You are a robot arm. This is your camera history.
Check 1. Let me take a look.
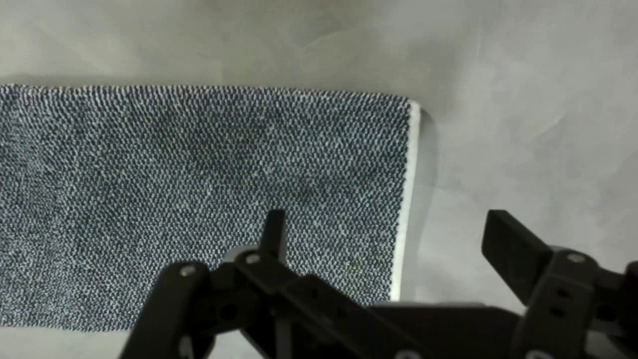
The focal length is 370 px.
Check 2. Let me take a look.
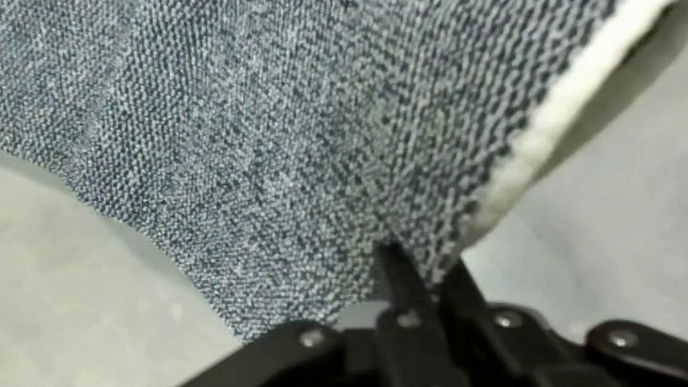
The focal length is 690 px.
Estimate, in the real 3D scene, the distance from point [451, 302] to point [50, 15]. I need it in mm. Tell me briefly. The segment joining point [451, 302] and point [50, 15] has a length of 244mm.
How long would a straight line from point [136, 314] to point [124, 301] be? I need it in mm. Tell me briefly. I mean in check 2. Measured in 3D, the distance from point [136, 314] to point [124, 301] is 10mm.
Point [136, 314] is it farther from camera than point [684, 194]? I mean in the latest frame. yes
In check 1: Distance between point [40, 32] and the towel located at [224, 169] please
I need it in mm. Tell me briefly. Straight-line distance, point [40, 32] to the towel located at [224, 169]: 140mm.
